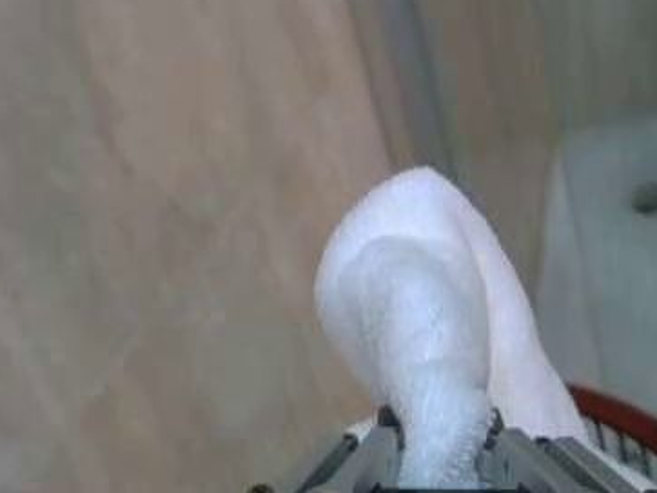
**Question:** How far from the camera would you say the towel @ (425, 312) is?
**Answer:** Estimated at 183 mm.

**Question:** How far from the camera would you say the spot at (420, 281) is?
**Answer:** Estimated at 189 mm.

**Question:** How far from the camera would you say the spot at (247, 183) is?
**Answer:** Estimated at 315 mm.

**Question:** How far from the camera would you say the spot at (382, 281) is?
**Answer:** Estimated at 197 mm.

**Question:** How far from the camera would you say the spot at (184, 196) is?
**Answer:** Estimated at 278 mm.

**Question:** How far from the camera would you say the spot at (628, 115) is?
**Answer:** Estimated at 422 mm.

